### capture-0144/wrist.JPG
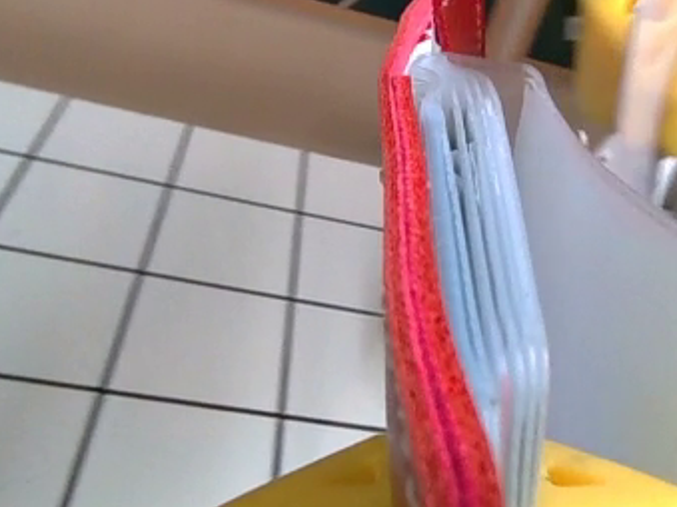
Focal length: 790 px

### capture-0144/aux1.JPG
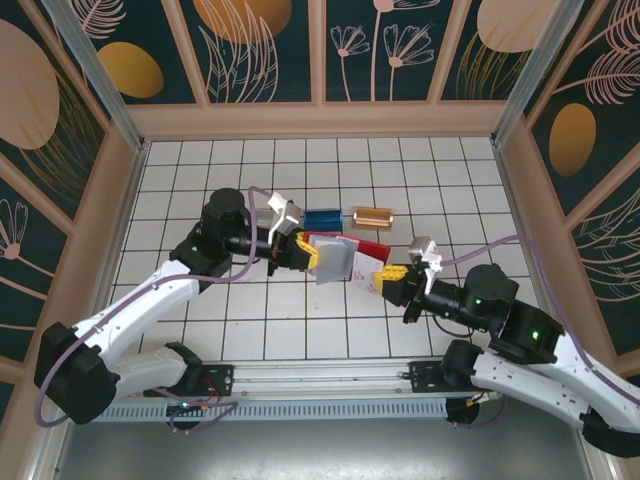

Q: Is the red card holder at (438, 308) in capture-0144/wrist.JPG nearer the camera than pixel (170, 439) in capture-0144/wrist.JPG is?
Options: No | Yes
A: Yes
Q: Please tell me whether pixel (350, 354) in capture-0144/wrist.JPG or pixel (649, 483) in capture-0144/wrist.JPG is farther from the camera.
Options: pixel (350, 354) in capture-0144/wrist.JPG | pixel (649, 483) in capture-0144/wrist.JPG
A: pixel (350, 354) in capture-0144/wrist.JPG
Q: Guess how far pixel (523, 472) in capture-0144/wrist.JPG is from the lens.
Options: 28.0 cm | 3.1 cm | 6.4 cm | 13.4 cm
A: 6.4 cm
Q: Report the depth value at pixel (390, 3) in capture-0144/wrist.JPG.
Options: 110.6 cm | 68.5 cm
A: 68.5 cm
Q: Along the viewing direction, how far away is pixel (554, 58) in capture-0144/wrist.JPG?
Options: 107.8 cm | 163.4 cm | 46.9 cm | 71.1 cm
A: 71.1 cm
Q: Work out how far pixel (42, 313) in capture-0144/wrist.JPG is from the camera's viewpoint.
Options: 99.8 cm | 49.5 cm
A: 49.5 cm
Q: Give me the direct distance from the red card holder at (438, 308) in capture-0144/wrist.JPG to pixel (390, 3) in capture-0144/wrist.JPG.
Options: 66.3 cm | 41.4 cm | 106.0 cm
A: 66.3 cm
